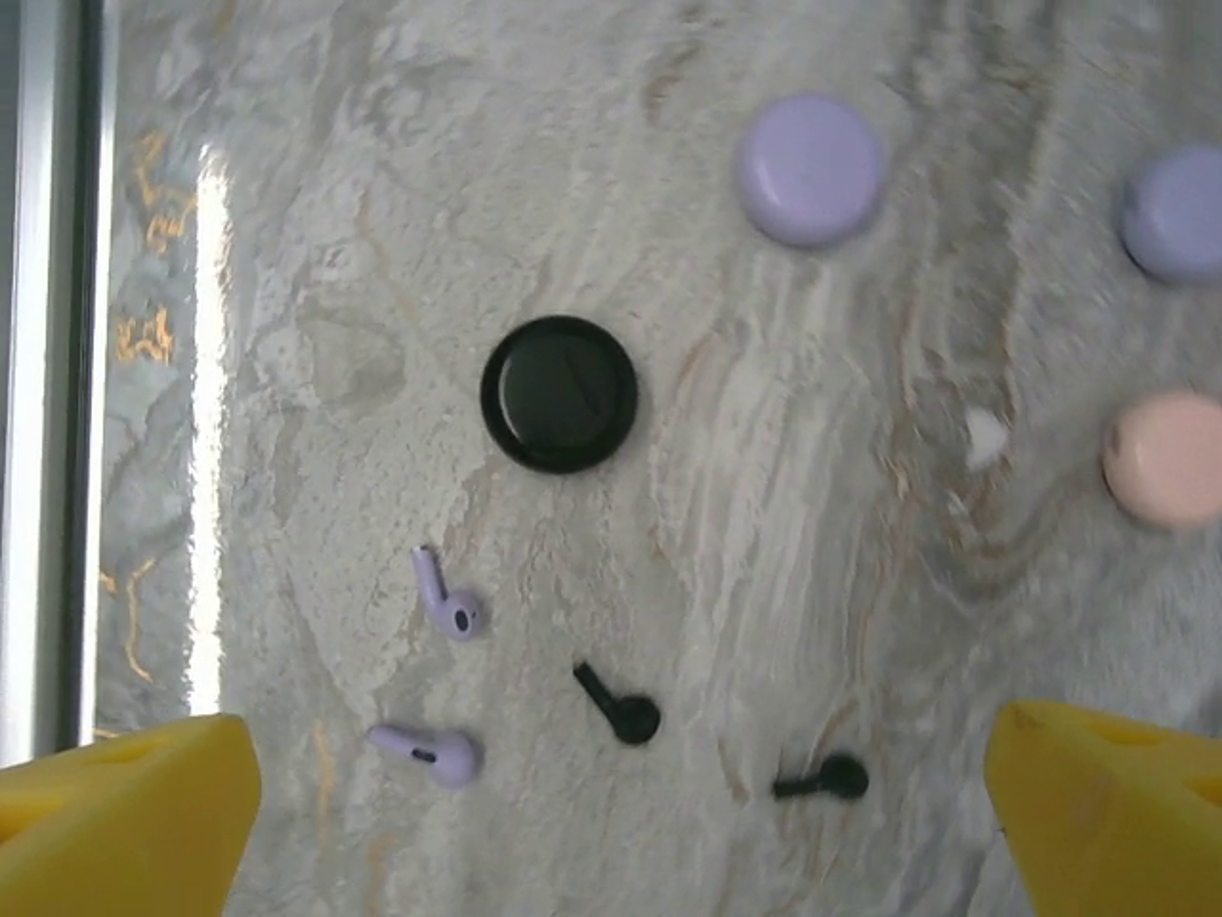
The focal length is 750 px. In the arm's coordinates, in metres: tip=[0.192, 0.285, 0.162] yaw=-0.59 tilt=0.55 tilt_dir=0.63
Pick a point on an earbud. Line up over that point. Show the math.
Earbud: at (455, 612)
Spot straight below the gripper: (524, 594)
Offset right in the image ≈ -0.022 m
Offset up in the image ≈ -0.004 m
Image right, in the arm's axes = (cos(yaw), sin(yaw)) = (cos(-0.59), sin(-0.59)) = (0.831, -0.556)
Image up, in the arm's axes = (-sin(yaw), cos(yaw)) = (0.556, 0.831)
Move = offset right · image right + offset up · image up = -0.022 · (0.831, -0.556) + (-0.004) · (0.556, 0.831) = (-0.021, 0.009) m
Target = tip + move = (0.192, 0.285) + (-0.021, 0.009) = (0.171, 0.294) m
Distance to move = √((-0.021)² + 0.009²) = 0.023 m
Lined up before the move (within 0.02 m)? 0.023 ≥ 0.02, so no
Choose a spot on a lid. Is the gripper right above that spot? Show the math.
Lid: at (558, 390)
Spot straight below the gripper: (524, 594)
Offset right in the image ≈ 0.008 m
Offset up in the image ≈ 0.063 m
Image right, in the arm's axes = (cos(yaw), sin(yaw)) = (cos(-0.59), sin(-0.59)) = (0.831, -0.556)
Image up, in the arm's axes = (-sin(yaw), cos(yaw)) = (0.556, 0.831)
Move = offset right · image right + offset up · image up = 0.008 · (0.831, -0.556) + 0.063 · (0.556, 0.831) = (0.042, 0.048) m
Target = tip + move = (0.192, 0.285) + (0.042, 0.048) = (0.234, 0.333) m
Distance to move = √(0.042² + 0.048²) = 0.064 m
Lined up (within 0.02 m)? 0.064 ≥ 0.02, so no
